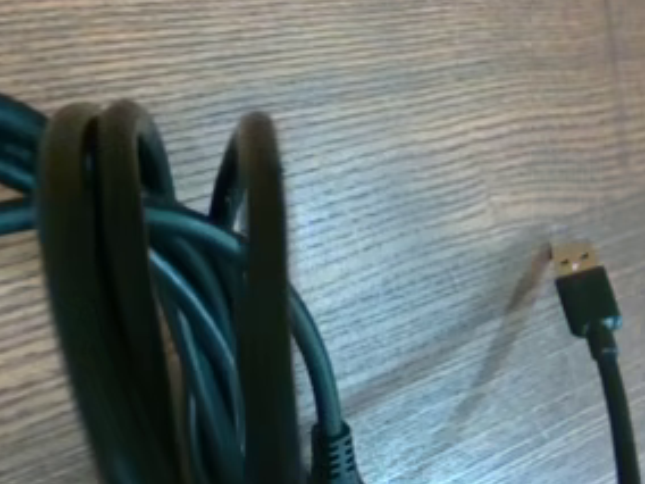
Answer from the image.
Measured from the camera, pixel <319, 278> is 19.2 centimetres away.
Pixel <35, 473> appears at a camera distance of 14.6 centimetres.
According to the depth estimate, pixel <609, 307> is 23.1 centimetres from the camera.
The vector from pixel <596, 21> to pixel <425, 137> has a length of 9.4 centimetres.
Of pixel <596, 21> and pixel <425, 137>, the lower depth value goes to pixel <425, 137>.
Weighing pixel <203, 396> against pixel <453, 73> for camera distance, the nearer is pixel <203, 396>.
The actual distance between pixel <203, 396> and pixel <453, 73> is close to 13.1 centimetres.
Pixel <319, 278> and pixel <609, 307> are 9.6 centimetres apart.
